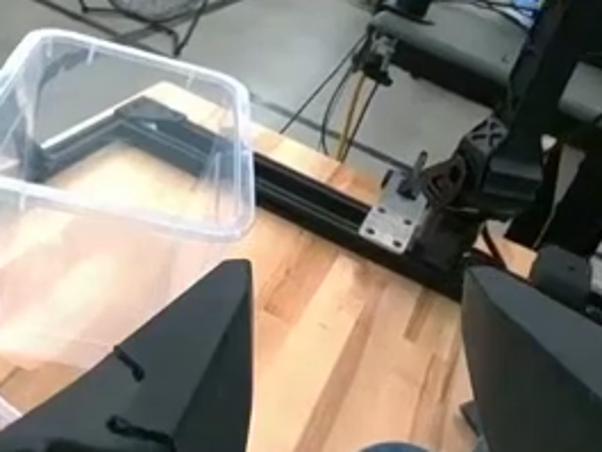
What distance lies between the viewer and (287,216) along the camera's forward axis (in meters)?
0.770

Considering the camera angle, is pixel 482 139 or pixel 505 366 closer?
pixel 505 366

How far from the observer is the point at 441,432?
0.581 meters

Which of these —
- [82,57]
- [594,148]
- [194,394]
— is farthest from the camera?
[594,148]

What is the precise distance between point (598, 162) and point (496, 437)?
0.966 meters

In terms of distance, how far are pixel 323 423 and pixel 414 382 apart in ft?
0.339

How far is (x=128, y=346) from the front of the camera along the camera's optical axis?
0.258 feet

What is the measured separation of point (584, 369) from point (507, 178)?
0.612m

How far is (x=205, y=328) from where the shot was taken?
8.3 centimetres

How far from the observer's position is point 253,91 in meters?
3.172

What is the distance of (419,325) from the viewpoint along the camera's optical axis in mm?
687

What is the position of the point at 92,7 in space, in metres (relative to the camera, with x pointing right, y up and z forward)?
(-0.962, 1.005, 3.316)

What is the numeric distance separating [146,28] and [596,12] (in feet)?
9.824

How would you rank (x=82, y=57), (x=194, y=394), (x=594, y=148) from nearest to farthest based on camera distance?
(x=194, y=394), (x=82, y=57), (x=594, y=148)

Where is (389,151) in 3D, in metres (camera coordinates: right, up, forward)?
(0.369, 0.316, 3.063)

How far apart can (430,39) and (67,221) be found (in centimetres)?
68.7

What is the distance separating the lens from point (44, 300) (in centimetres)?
48.0

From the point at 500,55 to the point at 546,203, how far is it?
222 mm

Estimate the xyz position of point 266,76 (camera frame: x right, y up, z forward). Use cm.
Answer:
(-15.7, 69.5, 336.3)

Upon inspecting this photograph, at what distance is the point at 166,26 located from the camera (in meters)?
3.390

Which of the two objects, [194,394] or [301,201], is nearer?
[194,394]

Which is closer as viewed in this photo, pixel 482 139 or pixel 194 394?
pixel 194 394

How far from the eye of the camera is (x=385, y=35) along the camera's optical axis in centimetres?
101.2
